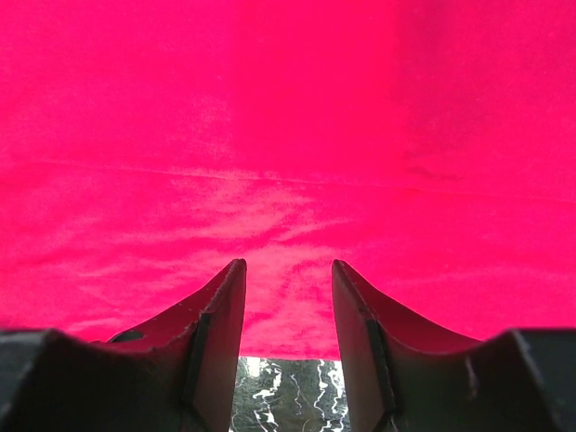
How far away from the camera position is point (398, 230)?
0.22 meters

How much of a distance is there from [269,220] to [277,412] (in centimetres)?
21.4

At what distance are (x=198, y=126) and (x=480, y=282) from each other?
19.8cm

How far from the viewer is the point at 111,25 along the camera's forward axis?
18.7 cm

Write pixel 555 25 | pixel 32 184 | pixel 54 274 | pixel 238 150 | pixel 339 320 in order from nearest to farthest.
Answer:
pixel 339 320 < pixel 555 25 < pixel 238 150 < pixel 32 184 < pixel 54 274

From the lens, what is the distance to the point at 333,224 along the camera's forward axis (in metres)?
0.23

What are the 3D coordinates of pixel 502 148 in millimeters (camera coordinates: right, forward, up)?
(110, 184, 35)

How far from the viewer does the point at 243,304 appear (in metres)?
0.14

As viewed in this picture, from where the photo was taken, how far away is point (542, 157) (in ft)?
0.60

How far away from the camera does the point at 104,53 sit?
19.5cm

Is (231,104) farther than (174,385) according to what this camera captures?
Yes

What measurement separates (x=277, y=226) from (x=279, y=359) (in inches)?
5.15

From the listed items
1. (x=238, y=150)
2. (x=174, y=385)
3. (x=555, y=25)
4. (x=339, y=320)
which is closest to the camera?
(x=174, y=385)

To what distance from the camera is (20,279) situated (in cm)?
30.2

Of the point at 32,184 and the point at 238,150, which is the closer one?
the point at 238,150

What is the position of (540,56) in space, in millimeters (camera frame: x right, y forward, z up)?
(114, 162, 72)

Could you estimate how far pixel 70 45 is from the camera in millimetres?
196

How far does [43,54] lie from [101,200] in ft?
0.30

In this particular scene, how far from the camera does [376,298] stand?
0.10 m

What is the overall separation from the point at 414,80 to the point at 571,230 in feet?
0.41

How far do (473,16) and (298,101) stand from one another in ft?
0.29

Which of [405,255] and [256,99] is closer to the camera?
[256,99]

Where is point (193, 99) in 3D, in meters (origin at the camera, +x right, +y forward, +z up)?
(-0.052, 0.200, 0.064)
